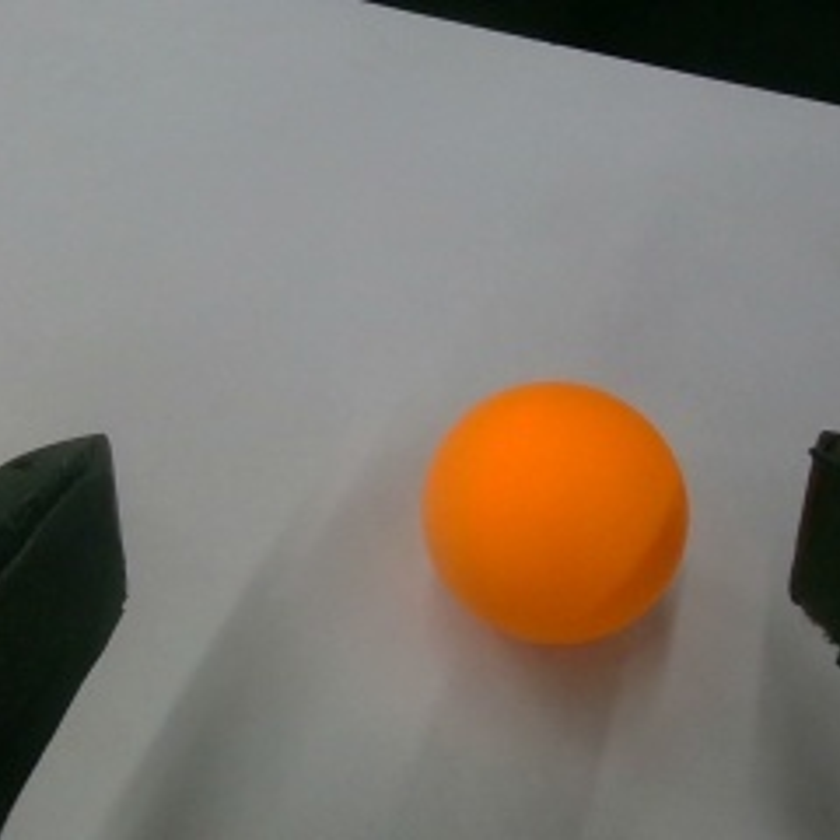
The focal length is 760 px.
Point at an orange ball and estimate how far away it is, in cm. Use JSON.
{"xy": [554, 491], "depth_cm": 10.2}
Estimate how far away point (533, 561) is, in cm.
10.3
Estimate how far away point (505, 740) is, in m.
0.12
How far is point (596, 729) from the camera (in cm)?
11.8
